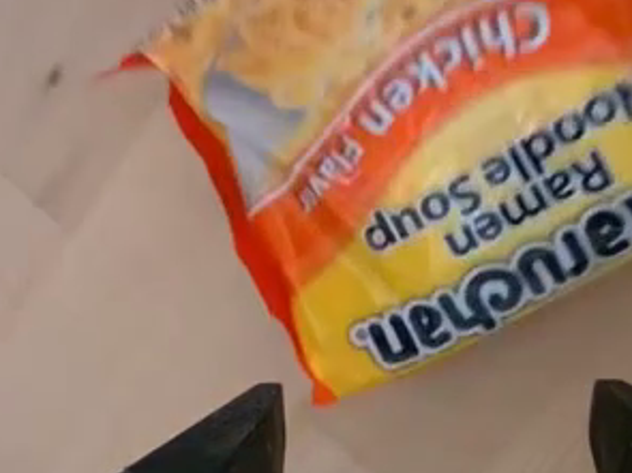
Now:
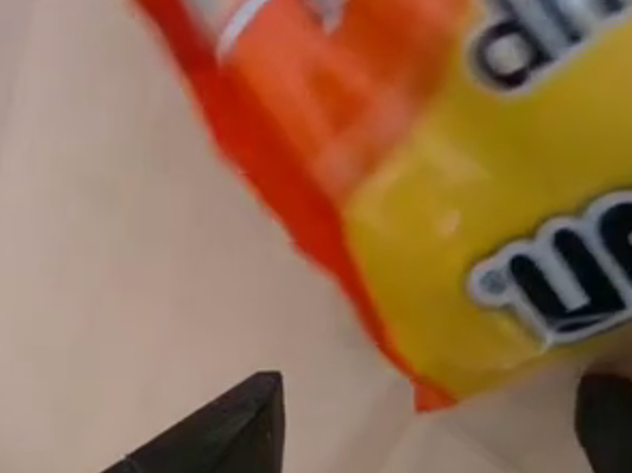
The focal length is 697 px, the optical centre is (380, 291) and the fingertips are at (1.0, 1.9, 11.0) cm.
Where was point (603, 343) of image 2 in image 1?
[407, 371]
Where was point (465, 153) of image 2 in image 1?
[355, 275]
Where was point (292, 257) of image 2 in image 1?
[258, 309]
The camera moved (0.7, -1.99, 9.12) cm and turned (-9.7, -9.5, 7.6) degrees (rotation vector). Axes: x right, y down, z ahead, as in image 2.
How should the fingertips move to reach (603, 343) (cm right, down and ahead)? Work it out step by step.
Match in image 1: (407, 371)
Lens distortion: small
Without the rotation = (407, 371) rotated by (9.7, 9.5, -7.6) degrees = (527, 241)
Shift in y = 241 - 343 = -102 px
Pixels from centre = 241 - 291 = -50 px
Depth = (focal length · move down - pixels from centre · move ahead) / shift = (697 · (-1.99) - (-50) · 9.12) / (-102) = (-1387.03 - (-456)) / (-102) = -931.03 / (-102) = 9.1 cm
Right of the camera = (x - centre x) · depth / focal length = (603 - 380) · 9.1 / 697 = 2.9 cm
Down from the camera = (y - centre y) · depth / focal length = (343 - 291) · 9.1 / 697 = 0.7 cm
From the fingertips = (right, down, depth) - fingertips = (2.9, 0.7, 9.1) - (1.0, 1.9, 11.0) = (1.9, -1.2, -1.9) cm
Between the fingers? maybe
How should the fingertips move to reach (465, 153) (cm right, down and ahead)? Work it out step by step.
Match in image 1: (355, 275)
Lens distortion: small
Without the rotation = (355, 275) rotated by (9.7, 9.5, -7.6) degrees = (462, 151)
Shift in x = 462 - 465 = -3 px, too small to triangulate
Estimated depth ≈ 6.6 cm
Right of the camera = (x - centre x) · depth / focal length = (465 - 380) · 6.6 / 697 = 0.8 cm
Down from the camera = (y - centre y) · depth / focal length = (153 - 291) · 6.6 / 697 = -1.3 cm
From the fingertips = (right, down, depth) - fingertips = (0.8, -1.3, 6.6) - (1.0, 1.9, 11.0) = (-0.2, -3.2, -4.4) cm
Between the fingers? no
